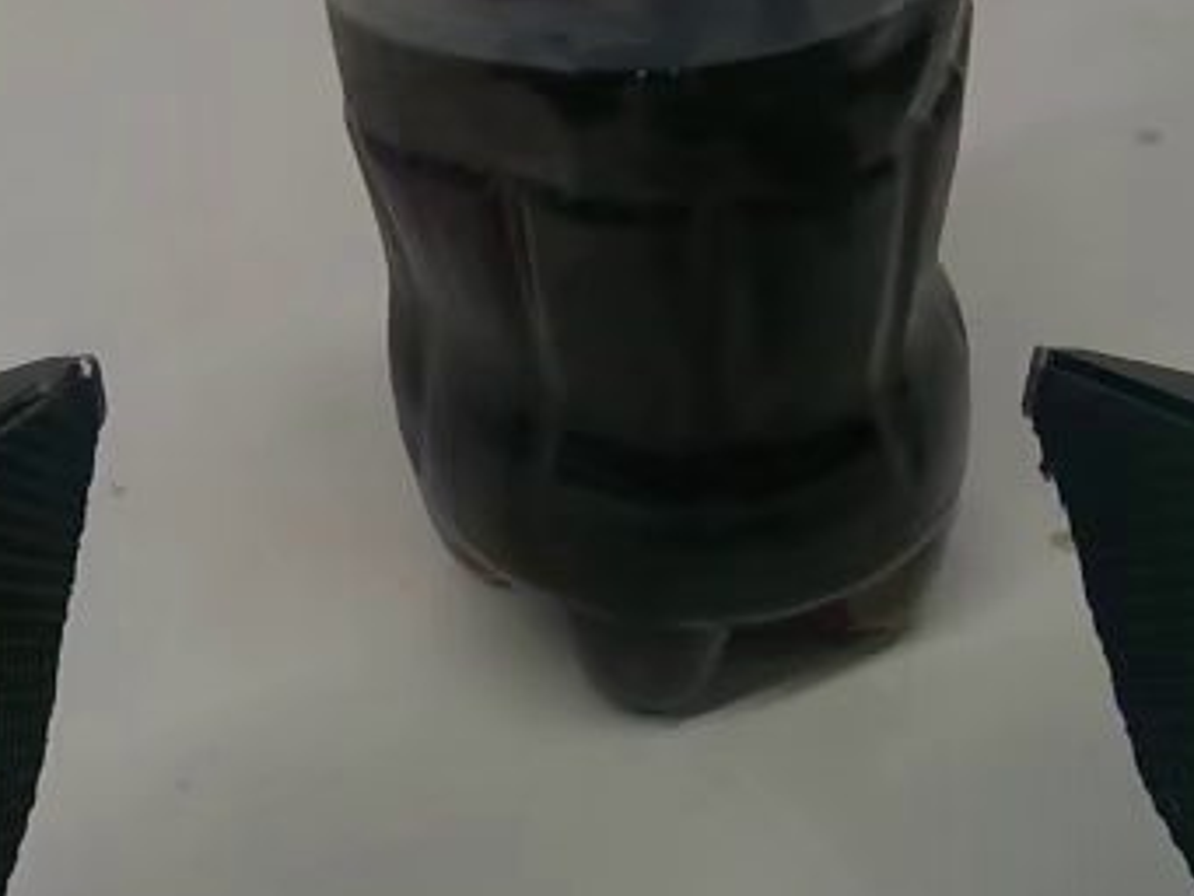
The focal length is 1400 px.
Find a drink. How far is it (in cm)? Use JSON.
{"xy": [653, 78], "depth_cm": 11.0}
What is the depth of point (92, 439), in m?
0.10
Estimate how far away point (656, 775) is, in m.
0.15
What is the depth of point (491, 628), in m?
0.17
